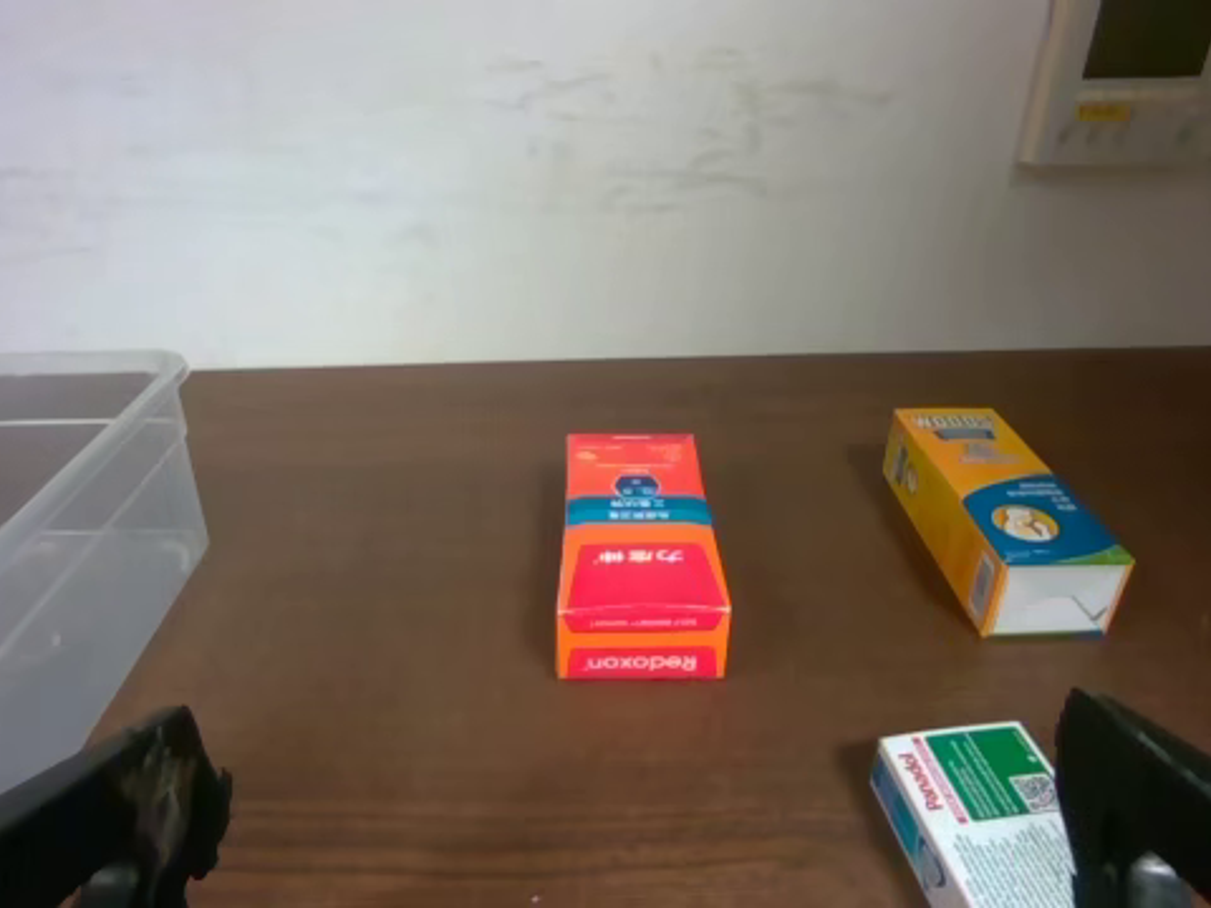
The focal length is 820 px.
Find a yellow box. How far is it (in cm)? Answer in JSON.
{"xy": [1005, 520], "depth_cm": 36.2}
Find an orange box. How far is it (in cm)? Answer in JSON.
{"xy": [644, 553], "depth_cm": 34.8}
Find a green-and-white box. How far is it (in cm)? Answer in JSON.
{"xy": [977, 808], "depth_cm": 25.4}
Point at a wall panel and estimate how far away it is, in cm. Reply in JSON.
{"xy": [1164, 74], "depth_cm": 54.4}
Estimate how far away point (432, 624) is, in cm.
36.9
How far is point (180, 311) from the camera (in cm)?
60.4
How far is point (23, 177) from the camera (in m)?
0.551
